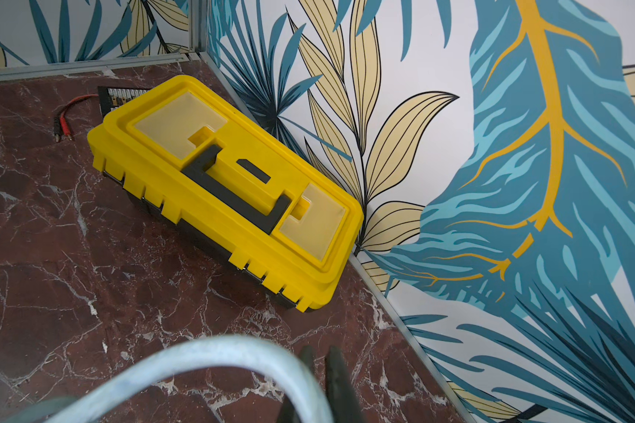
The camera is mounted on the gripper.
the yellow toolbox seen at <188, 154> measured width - 16.9 centimetres
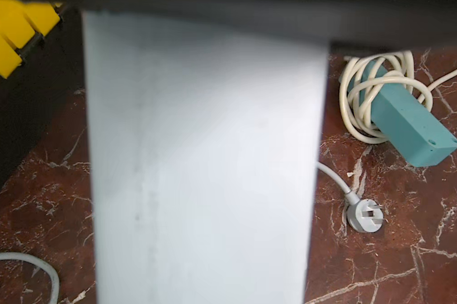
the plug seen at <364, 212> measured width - 4.1 centimetres
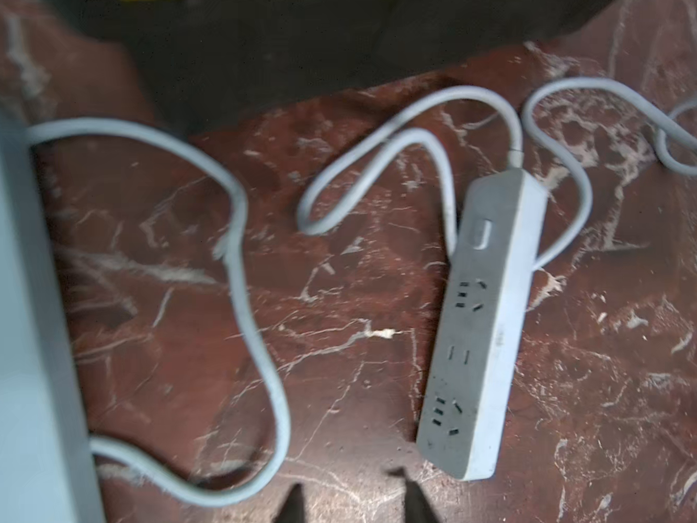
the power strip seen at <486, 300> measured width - 4.8 centimetres
